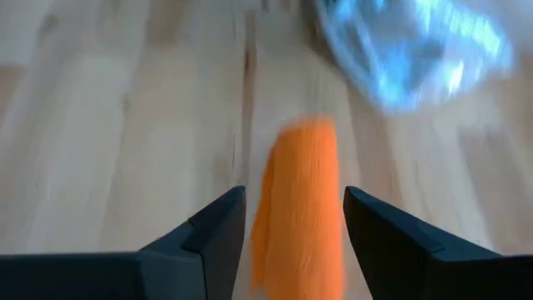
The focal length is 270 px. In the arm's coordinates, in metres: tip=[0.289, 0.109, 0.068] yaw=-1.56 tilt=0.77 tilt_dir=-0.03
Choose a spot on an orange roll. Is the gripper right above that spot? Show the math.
Orange roll: pixel (296, 233)
Going straight down, the gripper lands at: (286, 214)
Error right in the picture ≈ 0.006 m
Error up in the picture ≈ -0.010 m
Picture right, in the arm's axes = (cos(yaw), sin(yaw)) = (cos(-1.56), sin(-1.56)) = (0.011, -1.000)
Picture up, in the arm's axes = (-sin(yaw), cos(yaw)) = (1.000, 0.011)
Move = error right * picture right + error up * picture up = 0.006 * (0.011, -1.000) + (-0.010) * (1.000, 0.011) = (-0.010, -0.006) m
Target = tip + move = (0.289, 0.109) + (-0.010, -0.006) = (0.279, 0.103) m
Distance to move = sqrt((-0.010)^2 + (-0.006)^2) = 0.012 m
Lined up (within 0.02 m)? 0.012 < 0.02, so yes
